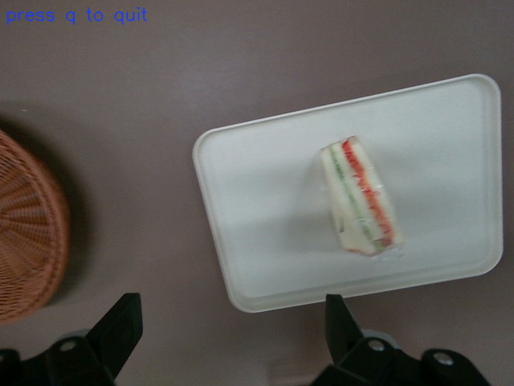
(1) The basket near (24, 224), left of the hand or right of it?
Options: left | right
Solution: left
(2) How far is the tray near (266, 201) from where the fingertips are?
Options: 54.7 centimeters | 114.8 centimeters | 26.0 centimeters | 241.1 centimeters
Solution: 26.0 centimeters
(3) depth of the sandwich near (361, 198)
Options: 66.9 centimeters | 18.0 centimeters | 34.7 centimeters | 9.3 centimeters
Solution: 34.7 centimeters
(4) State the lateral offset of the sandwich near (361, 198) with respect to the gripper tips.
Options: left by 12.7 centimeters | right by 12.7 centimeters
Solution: right by 12.7 centimeters
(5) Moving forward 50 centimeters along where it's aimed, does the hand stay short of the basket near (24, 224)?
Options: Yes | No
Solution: No
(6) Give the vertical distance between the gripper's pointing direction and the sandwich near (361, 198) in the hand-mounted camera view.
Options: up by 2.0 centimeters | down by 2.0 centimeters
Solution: up by 2.0 centimeters
